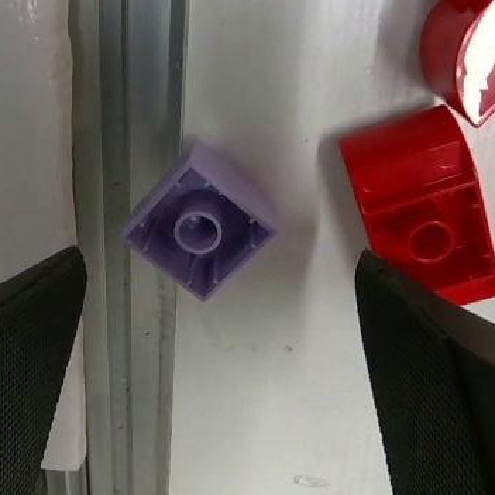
Question: Is pulling the purple brick located at column 199, row 222 to the left in the photo a way to move it away from the red brick located at column 418, row 206?
1: no
2: yes
Answer: 2

Question: Which direction would be a mistaken instruction for sliding from the red brick located at column 418, row 206 over to the purple brick located at column 199, row 222 in this image, left or right?
1: right
2: left
Answer: 1

